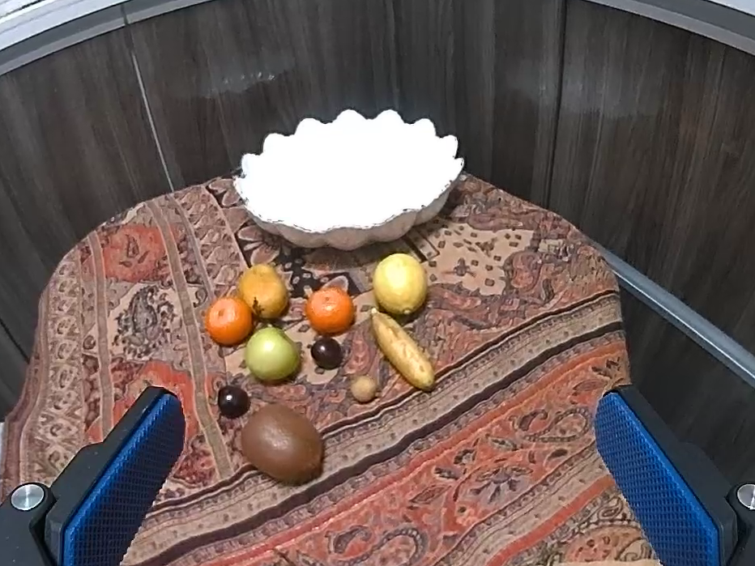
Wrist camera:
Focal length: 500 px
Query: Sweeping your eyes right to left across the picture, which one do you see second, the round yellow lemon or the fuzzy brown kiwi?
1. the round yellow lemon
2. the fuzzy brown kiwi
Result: 2
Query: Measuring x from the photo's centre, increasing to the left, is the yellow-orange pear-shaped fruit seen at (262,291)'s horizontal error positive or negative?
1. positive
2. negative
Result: 1
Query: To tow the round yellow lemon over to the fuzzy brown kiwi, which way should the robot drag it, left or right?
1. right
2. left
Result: 2
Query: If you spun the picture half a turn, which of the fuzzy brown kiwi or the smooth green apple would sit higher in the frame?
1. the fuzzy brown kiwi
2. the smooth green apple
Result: 1
